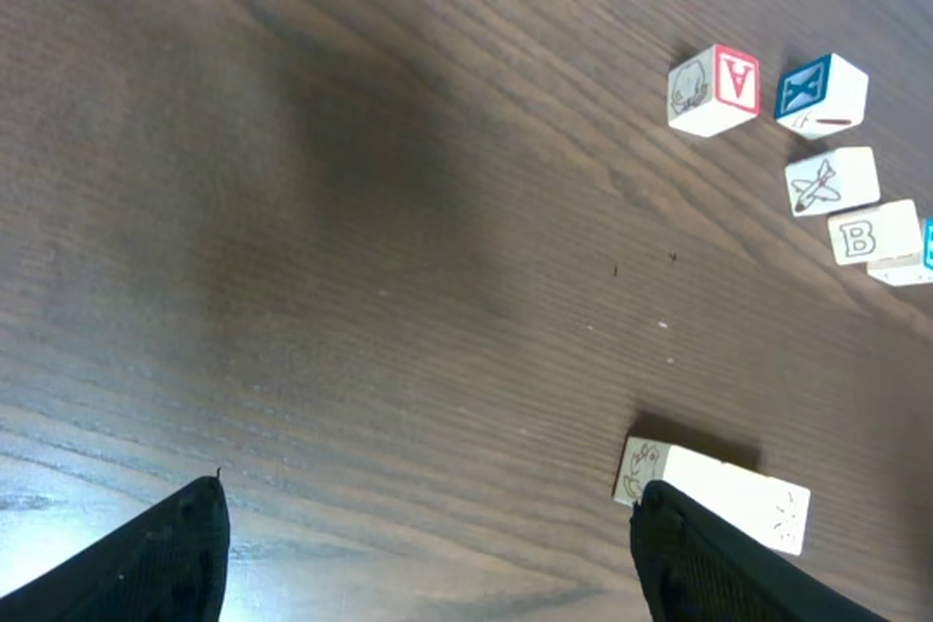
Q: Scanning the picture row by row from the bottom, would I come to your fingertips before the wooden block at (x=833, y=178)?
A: Yep.
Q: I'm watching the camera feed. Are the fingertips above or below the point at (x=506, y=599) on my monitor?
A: Above.
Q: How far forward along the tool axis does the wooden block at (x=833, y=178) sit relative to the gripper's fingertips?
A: About 0.228 m.
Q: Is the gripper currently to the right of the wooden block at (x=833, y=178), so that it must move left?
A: nope
